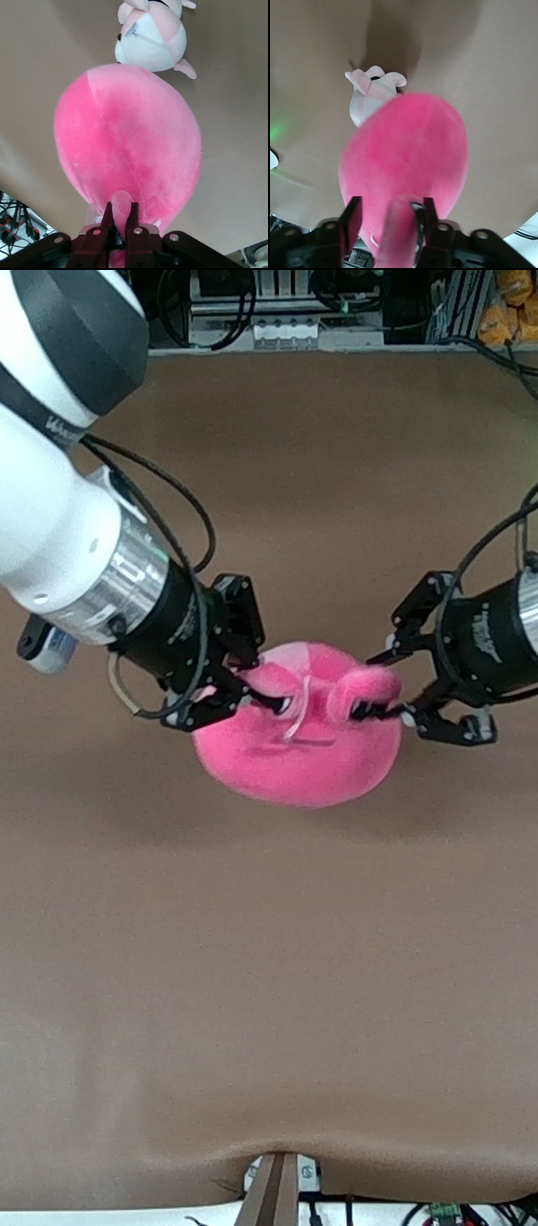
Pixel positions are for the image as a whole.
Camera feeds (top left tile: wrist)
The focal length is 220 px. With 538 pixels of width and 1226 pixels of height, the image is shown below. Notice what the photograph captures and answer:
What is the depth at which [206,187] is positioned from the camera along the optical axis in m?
0.75

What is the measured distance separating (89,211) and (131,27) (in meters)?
0.25

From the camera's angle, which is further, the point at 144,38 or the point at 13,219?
the point at 13,219

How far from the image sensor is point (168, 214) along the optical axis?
16.6 centimetres

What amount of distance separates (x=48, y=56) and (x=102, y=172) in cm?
37.1

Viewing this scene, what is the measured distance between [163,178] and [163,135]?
0.113 feet

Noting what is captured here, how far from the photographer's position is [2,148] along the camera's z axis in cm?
54.7

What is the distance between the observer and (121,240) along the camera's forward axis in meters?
0.12

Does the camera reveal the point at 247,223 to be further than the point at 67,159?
Yes

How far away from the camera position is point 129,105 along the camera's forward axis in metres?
0.18

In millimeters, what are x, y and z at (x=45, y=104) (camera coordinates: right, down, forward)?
(-202, -68, 499)

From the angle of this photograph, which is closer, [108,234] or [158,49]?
[108,234]

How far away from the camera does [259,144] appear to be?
675mm

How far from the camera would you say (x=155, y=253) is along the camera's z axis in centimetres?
10.4

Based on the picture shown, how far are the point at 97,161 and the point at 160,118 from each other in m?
0.06

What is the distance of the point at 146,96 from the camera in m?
0.18

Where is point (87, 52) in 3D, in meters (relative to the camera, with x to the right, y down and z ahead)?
(-0.096, -0.170, 0.450)
